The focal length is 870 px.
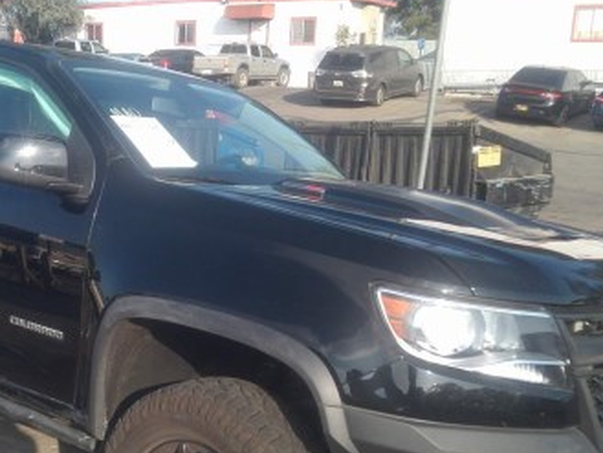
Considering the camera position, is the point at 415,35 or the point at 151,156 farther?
the point at 415,35

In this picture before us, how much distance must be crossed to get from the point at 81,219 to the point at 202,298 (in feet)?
1.93

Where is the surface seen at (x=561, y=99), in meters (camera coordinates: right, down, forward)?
(6.67, -3.23, 24.01)

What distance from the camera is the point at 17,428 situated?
14.4ft

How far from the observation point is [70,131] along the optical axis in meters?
3.14

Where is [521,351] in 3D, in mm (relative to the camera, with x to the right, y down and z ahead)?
(596, 343, 2457)

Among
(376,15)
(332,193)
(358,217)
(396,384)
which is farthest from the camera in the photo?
(376,15)

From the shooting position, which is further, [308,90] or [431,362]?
[308,90]

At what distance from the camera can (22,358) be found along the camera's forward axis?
10.1 feet

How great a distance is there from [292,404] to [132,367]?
59cm

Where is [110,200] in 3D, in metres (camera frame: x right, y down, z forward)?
(-0.64, -0.09, 2.91)

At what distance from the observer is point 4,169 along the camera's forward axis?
2813mm

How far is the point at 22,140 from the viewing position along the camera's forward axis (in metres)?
2.80

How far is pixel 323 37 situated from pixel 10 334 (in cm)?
3492

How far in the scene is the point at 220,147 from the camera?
3.62m

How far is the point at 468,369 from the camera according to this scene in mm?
2410

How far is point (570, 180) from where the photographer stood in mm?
16887

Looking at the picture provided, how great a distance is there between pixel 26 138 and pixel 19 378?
3.04ft

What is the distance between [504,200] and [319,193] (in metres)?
5.14

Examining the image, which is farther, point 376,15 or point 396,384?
point 376,15

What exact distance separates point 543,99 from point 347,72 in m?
5.37

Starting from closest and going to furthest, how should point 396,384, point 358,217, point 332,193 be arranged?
point 396,384 → point 358,217 → point 332,193

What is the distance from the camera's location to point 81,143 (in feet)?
10.1
